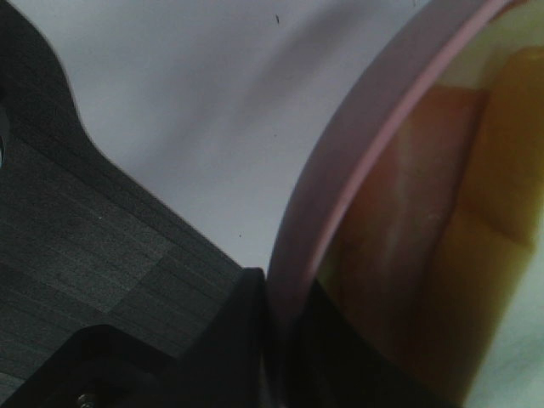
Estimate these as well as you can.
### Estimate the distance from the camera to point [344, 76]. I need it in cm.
24.9

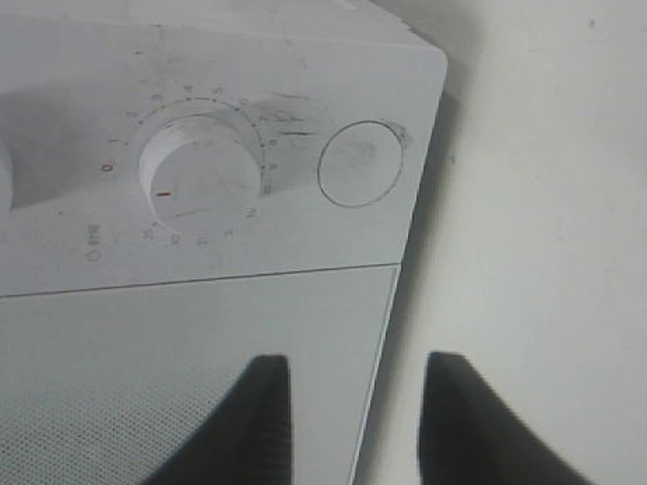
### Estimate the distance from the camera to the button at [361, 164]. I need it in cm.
26.4

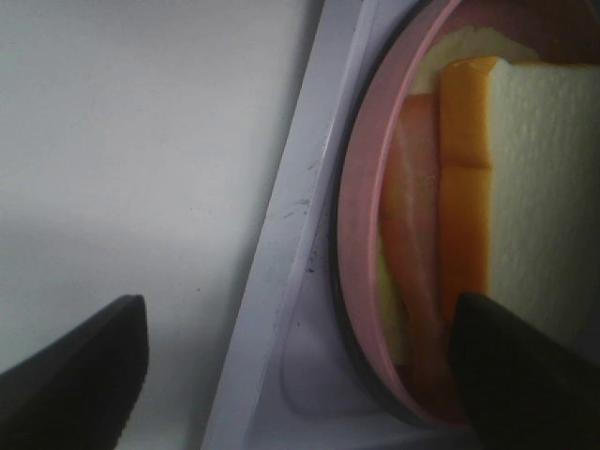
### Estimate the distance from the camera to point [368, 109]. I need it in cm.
18.5

